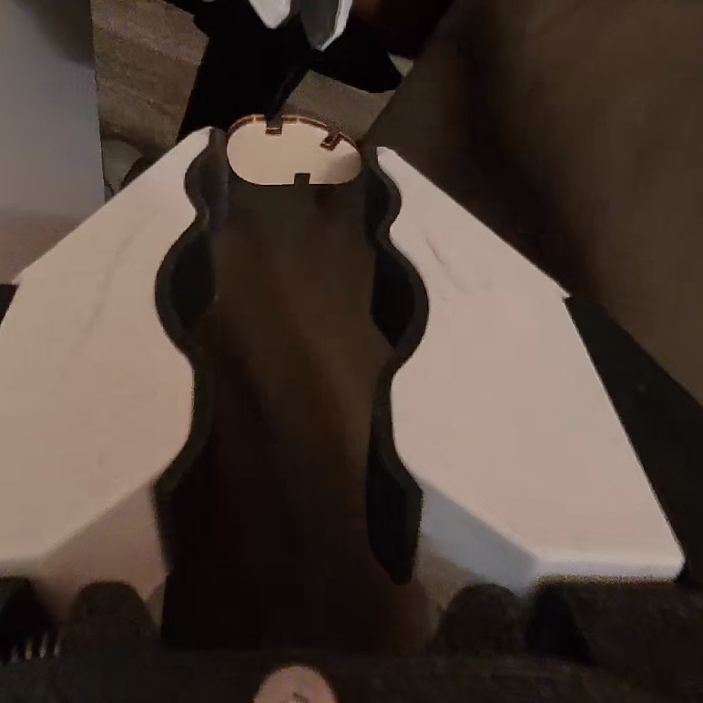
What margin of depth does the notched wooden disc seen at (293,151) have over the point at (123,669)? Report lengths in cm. 8.6
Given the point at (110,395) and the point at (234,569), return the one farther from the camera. point at (234,569)
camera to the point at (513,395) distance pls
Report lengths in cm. 8.3
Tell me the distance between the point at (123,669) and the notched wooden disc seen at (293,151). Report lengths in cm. 10.7
